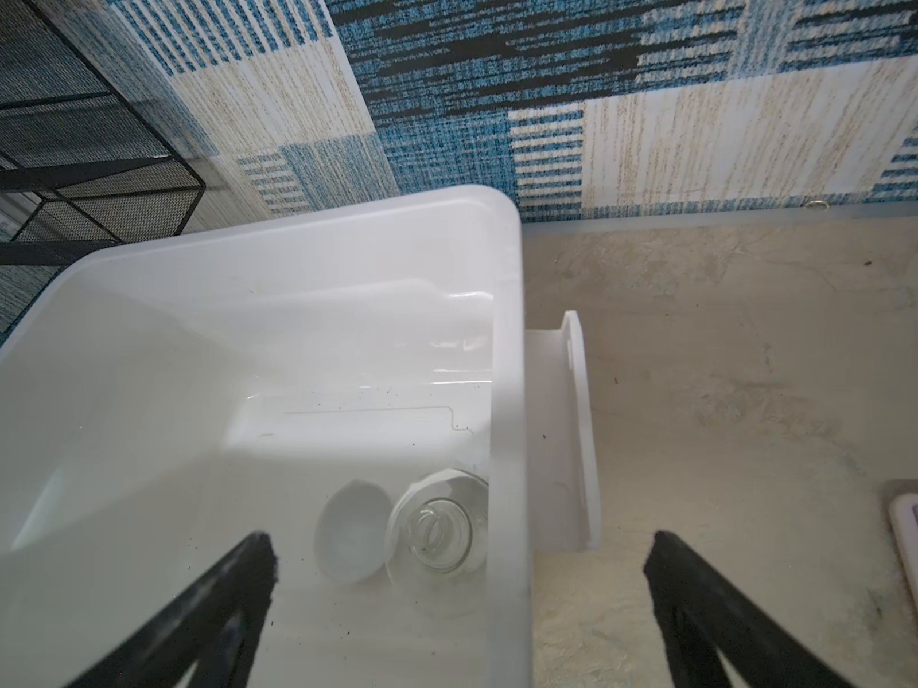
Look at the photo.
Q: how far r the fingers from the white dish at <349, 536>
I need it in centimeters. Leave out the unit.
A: 21.9
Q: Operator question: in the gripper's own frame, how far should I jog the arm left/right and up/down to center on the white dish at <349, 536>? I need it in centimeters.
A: 7.8 to the left, 15.8 down
